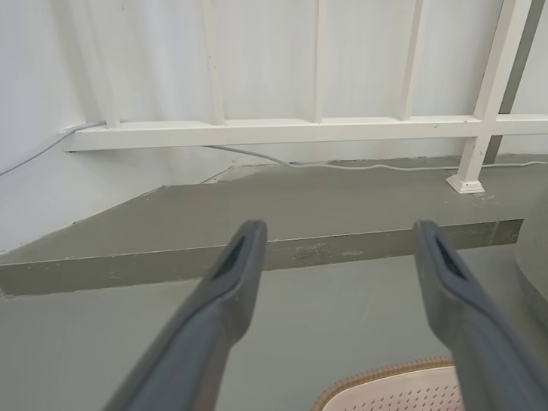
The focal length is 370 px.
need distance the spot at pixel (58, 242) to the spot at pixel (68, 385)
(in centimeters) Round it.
It comes to 27 cm.

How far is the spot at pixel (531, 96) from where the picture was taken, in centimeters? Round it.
Looks like 92 cm.

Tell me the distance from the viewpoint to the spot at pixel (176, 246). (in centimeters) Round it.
The camera is 71 cm from the spot at pixel (176, 246).

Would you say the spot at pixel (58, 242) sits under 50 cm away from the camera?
Nope

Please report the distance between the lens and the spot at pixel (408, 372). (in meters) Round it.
Looks like 0.40 m.

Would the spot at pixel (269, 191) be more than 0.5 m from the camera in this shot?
Yep

